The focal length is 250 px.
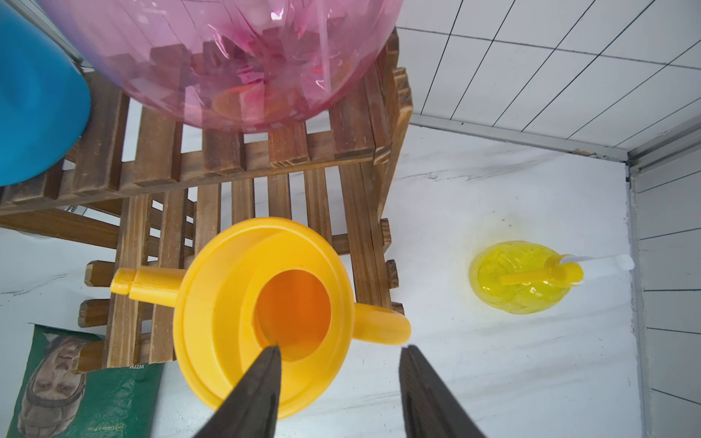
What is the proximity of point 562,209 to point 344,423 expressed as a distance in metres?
0.463

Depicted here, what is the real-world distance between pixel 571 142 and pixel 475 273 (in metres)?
0.317

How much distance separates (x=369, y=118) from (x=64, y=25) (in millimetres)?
130

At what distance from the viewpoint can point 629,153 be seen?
1.429 feet

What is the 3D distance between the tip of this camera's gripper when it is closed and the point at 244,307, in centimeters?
6.2

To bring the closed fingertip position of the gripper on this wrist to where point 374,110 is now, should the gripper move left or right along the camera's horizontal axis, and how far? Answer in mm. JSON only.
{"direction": "right", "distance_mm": 20}

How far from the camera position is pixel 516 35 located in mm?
317

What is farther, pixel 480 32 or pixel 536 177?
pixel 536 177

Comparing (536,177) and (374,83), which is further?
(536,177)

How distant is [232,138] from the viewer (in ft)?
0.514

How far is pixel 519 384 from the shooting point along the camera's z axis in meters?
0.342

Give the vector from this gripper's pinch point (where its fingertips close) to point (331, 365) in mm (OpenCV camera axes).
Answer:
(-5, 17, 25)

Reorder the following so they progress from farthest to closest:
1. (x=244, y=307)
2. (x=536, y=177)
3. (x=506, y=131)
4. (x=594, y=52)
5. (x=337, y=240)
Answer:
(x=506, y=131), (x=536, y=177), (x=594, y=52), (x=337, y=240), (x=244, y=307)

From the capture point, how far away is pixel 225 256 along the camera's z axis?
13.4 centimetres

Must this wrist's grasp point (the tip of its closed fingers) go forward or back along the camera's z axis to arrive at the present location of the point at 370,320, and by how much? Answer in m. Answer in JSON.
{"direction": "forward", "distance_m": 0.044}

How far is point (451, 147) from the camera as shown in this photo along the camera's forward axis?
44.8 centimetres

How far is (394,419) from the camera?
33.8 centimetres

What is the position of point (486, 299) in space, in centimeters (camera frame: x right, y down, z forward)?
(20.7, 10.5, 34.6)

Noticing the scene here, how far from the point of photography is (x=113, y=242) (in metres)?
0.268

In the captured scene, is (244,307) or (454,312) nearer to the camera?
(244,307)

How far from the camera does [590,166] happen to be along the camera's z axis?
1.380ft

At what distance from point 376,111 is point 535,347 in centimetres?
40.6

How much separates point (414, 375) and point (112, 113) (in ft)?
0.760

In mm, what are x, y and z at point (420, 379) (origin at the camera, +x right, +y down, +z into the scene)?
(24, 45, 74)

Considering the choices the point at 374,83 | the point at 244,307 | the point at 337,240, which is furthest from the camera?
the point at 337,240

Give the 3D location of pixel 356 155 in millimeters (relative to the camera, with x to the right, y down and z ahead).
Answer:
(10, -37, 154)

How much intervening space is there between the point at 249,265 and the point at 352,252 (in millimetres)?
135
